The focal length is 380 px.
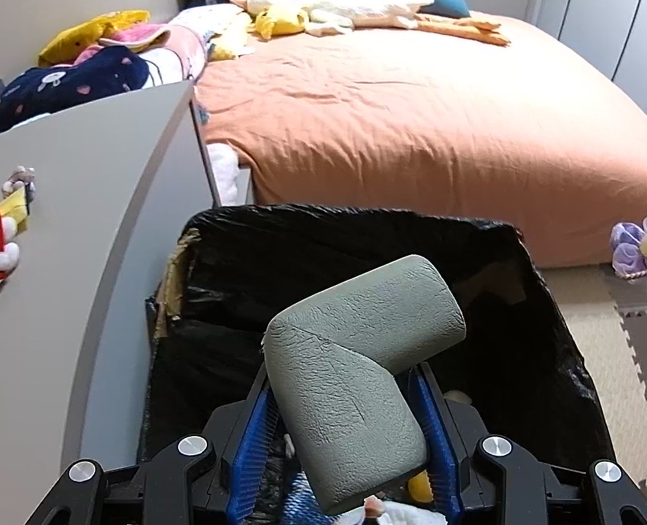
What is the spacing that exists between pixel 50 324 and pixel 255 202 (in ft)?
2.20

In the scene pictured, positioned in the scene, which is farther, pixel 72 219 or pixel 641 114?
pixel 641 114

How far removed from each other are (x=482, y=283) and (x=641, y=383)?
99.9cm

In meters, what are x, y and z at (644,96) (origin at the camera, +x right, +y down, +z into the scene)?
(1.838, -1.031, 1.461)

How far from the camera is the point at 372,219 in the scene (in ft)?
1.06

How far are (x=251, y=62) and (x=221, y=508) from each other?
49.52 inches

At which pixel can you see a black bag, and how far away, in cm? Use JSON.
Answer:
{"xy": [560, 341], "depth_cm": 26.3}

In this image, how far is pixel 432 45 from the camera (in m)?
1.21

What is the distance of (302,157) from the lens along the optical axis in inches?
31.48

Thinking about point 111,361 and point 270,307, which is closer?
point 111,361

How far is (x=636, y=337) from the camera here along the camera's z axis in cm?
94.0

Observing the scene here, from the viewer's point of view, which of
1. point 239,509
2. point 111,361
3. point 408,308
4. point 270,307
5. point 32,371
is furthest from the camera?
point 270,307

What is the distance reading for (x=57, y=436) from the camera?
144 millimetres

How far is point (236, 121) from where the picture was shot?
830mm

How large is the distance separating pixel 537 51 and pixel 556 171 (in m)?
0.91

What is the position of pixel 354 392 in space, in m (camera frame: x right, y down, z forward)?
(0.008, 0.033, 0.091)

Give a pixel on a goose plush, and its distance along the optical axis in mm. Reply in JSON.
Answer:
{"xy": [375, 7], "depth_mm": 1269}

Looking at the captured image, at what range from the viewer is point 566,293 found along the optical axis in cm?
106.0

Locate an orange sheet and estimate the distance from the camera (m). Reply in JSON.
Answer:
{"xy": [437, 114], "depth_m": 0.881}

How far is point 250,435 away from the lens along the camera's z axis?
0.274 feet
